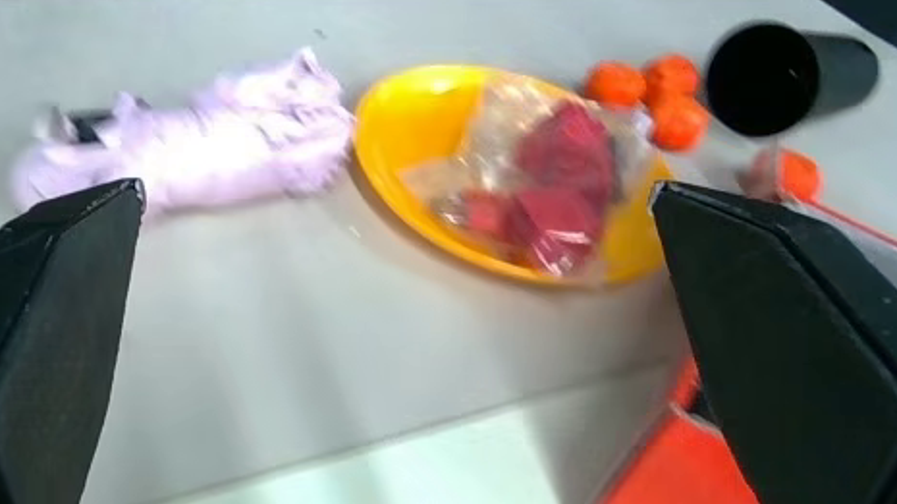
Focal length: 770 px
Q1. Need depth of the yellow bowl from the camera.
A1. 474mm.

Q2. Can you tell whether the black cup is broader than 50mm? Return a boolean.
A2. true

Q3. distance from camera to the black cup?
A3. Somewhere near 558mm.

